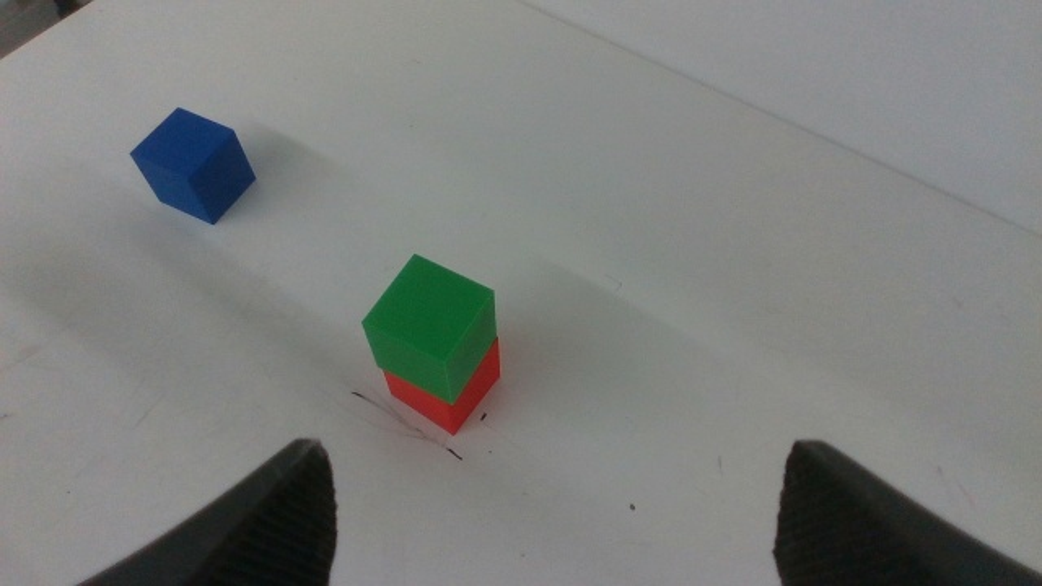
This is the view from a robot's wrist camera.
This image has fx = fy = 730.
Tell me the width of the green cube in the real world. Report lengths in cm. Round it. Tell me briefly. Around 7 cm across.
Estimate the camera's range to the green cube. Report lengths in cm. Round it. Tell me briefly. Roughly 38 cm.
